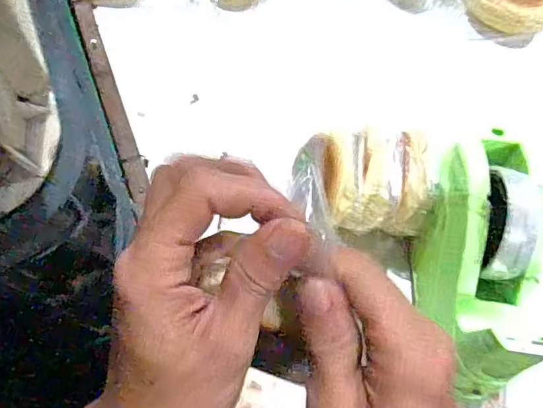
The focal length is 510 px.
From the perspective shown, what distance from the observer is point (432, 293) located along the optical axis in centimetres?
42.3

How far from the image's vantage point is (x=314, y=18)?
0.575m

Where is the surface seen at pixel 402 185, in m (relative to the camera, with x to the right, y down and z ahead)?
(0.107, -0.016, 0.424)

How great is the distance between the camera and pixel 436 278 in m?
0.420

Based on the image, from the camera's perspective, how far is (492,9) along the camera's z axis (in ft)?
1.876

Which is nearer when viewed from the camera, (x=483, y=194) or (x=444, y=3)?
(x=483, y=194)

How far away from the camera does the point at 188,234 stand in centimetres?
18.9

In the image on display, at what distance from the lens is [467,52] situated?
1.864ft

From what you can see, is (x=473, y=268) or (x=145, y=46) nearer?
(x=473, y=268)

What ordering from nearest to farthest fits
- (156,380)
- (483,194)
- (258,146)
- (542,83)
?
(156,380)
(483,194)
(258,146)
(542,83)

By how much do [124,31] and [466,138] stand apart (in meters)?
0.370

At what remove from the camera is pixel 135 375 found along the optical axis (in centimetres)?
19.2

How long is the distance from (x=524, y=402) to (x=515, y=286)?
0.121 metres

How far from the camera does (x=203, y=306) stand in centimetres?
19.9

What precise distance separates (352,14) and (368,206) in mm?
266

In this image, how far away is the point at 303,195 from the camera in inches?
17.83

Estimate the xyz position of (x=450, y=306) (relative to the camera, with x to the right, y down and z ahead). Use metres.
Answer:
(0.134, 0.077, 0.400)

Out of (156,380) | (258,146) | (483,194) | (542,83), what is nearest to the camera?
(156,380)

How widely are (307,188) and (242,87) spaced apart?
0.153 meters

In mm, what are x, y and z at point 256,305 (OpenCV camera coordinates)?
(-6, 38, 194)

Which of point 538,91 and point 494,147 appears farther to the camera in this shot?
point 538,91

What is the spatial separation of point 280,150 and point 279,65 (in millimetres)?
109

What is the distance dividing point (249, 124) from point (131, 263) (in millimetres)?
348
